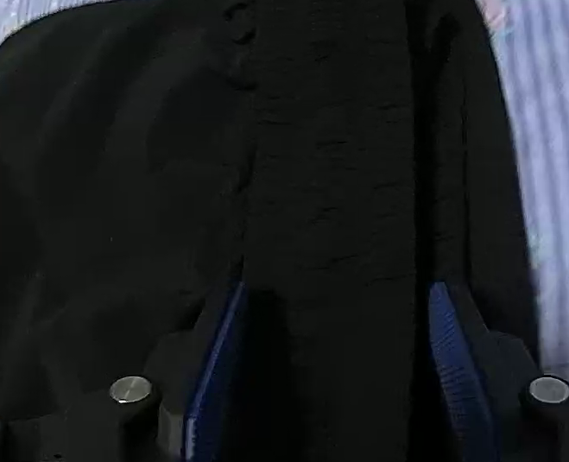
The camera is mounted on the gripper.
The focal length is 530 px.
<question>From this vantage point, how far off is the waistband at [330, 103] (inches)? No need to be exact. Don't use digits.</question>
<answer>five inches</answer>
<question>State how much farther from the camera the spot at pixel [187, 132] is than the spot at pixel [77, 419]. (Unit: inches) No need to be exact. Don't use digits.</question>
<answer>four inches</answer>
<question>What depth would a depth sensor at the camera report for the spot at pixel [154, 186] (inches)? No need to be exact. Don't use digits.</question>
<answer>six inches</answer>
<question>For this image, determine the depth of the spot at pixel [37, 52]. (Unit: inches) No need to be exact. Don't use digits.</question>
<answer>eight inches</answer>
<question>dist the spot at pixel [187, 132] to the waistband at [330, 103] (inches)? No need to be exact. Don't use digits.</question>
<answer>two inches</answer>
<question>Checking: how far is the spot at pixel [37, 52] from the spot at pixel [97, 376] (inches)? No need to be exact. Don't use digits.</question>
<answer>six inches</answer>
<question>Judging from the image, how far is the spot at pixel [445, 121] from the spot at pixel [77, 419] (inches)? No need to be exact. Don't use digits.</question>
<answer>four inches</answer>
